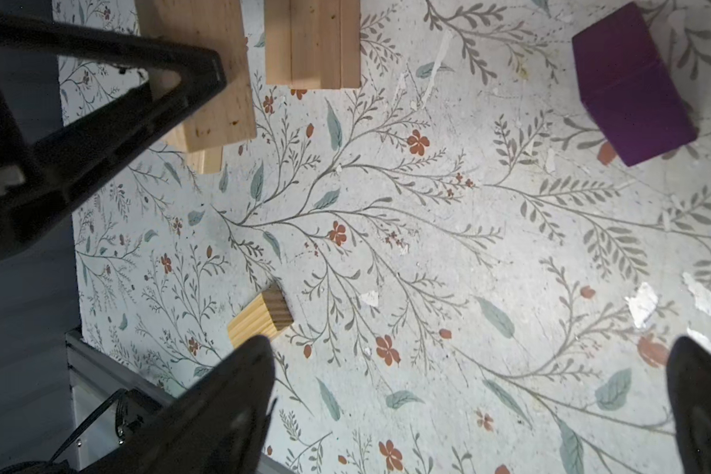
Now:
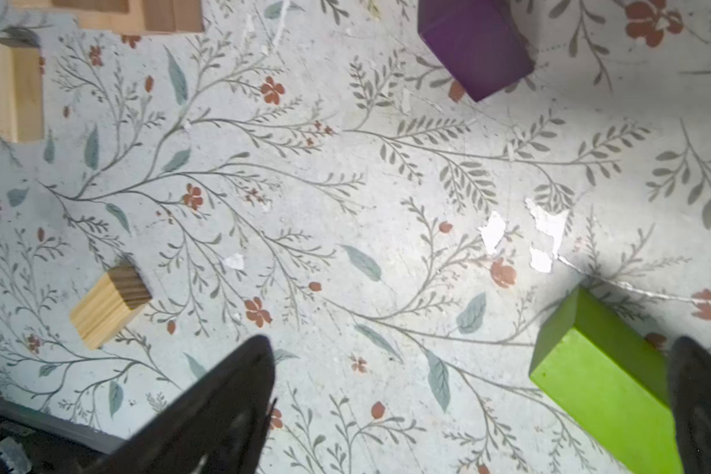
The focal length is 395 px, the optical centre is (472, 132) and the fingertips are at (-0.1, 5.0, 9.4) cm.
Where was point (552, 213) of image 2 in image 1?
out of view
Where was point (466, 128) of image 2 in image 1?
[615, 192]
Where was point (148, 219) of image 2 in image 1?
[297, 249]
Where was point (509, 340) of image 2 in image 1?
[657, 426]
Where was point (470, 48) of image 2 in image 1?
[635, 113]
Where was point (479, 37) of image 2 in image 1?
[645, 105]
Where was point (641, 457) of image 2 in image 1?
out of view
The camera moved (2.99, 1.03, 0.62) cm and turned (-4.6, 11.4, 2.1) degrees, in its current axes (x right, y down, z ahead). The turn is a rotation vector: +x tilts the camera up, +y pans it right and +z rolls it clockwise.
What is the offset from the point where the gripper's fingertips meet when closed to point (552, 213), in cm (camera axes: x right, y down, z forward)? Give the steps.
Same point in image 1: out of view, so can't triangulate
Depth ~ 16.7 cm
Right of the camera ~ 3.4 cm
Down from the camera ~ 3.2 cm
From the fingertips = (right, down, depth) - fingertips = (3.4, 3.2, 16.7) - (-0.1, 5.0, 9.4) = (3.5, -1.8, 7.3) cm
Would closing now pinch that exact spot? no
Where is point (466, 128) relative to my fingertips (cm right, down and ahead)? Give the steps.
Same point in image 1: (615, 192)
Lens distortion: small
With the camera's turn undone = (615, 192) rotated by (4.6, -11.4, -2.1) degrees = (532, 154)
Parallax in x = 532 - 466 = 66 px
Pixels from centre = 532 - 472 = 60 px
Depth = (focal length * move right - pixels from centre * move ahead) / parallax = (395 * 2.99 - 60 * 0.62) / 66 = (1181.05 - 37.2) / 66 = 1143.85 / 66 = 17.3 cm
Right of the camera = (x - centre x) * depth / focal length = (466 - 472) * 17.3 / 395 = -0.3 cm
Down from the camera = (y - centre y) * depth / focal length = (128 - 132) * 17.3 / 395 = -0.2 cm
From the fingertips = (right, down, depth) - fingertips = (-0.3, -0.2, 17.3) - (-0.1, 5.0, 9.4) = (-0.2, -5.2, 7.9) cm
Would closing now pinch that exact spot? no
